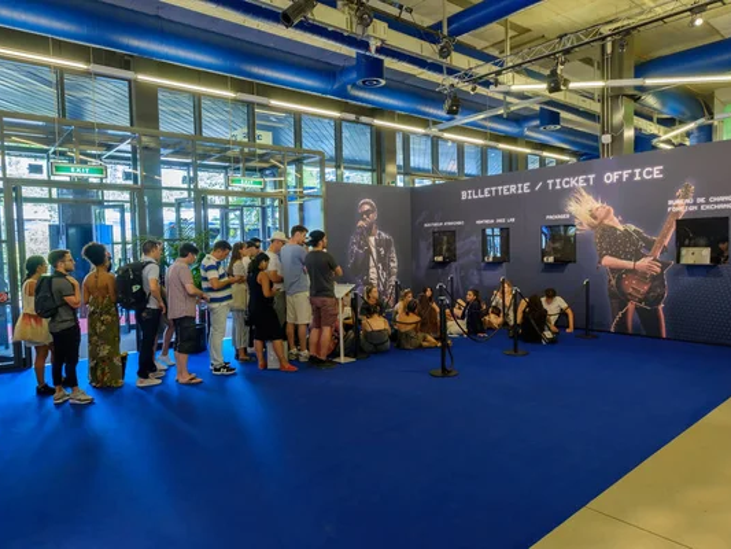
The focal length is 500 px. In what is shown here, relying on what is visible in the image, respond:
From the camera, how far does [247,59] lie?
25.9ft

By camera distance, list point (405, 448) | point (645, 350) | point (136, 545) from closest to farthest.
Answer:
point (136, 545) < point (405, 448) < point (645, 350)

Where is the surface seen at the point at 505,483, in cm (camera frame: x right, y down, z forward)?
(85, 127, 301)

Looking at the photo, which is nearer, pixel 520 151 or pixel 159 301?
pixel 159 301

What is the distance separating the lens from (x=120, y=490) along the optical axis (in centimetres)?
312

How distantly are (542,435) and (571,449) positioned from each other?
29 centimetres

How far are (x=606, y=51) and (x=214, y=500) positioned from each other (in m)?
9.49

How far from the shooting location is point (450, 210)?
34.0 ft

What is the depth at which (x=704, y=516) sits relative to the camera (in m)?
2.32

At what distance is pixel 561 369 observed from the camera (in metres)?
5.68

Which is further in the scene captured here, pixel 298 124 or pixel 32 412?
pixel 298 124

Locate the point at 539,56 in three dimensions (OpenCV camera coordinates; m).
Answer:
(2.72, -3.39, 7.70)

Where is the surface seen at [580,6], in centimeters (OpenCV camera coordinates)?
(376, -468, 859)

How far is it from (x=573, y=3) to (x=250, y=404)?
330 inches

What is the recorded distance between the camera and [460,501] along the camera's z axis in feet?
9.25

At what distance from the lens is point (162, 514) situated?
2.84 meters

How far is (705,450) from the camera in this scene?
3.06m

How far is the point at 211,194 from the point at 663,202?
266 inches

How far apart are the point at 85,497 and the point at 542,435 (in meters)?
3.08

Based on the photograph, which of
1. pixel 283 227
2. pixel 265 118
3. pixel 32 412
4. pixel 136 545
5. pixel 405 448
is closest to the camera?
pixel 136 545

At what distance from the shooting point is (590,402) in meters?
4.47

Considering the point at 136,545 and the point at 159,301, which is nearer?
the point at 136,545

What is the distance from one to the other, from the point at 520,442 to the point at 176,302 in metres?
3.65
